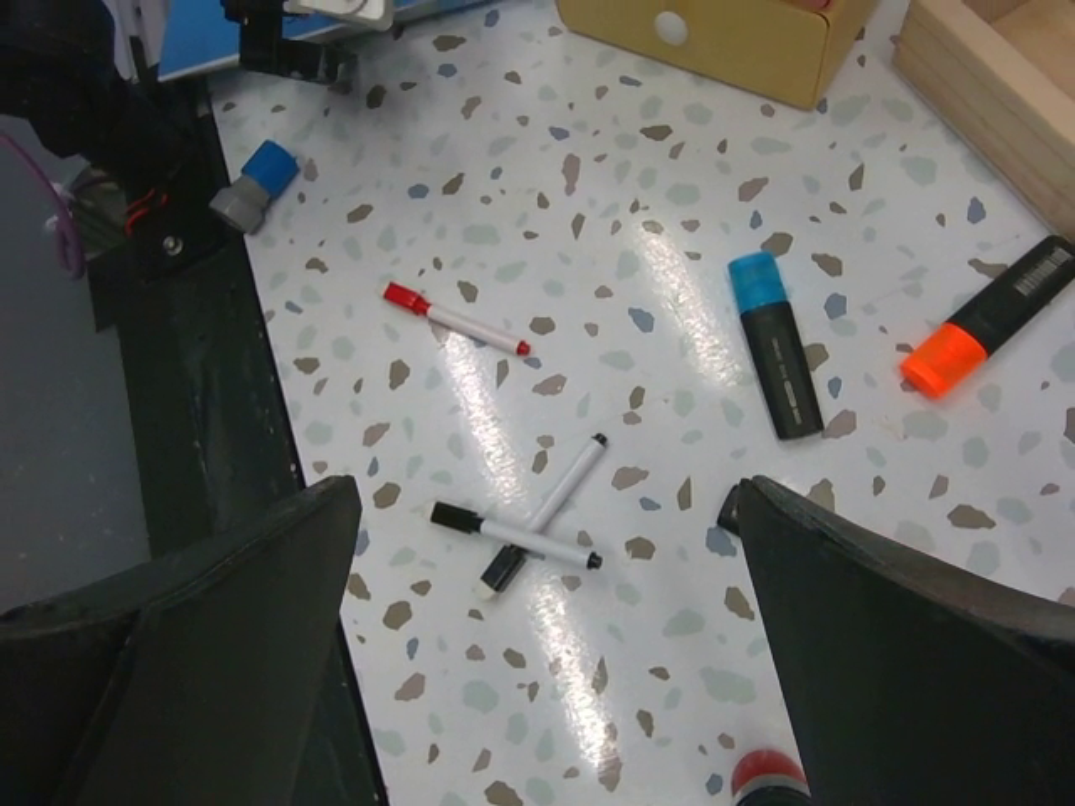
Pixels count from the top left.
Scanning the image like a line of Arabic text, which would you come to first, the blue-capped black marker at x=766, y=318 or the orange highlighter at x=976, y=331? The orange highlighter.
Which way do you tap the blue-capped black marker at x=766, y=318, right or left in this view, to open the gap between it and the orange highlighter at x=976, y=331? Left.
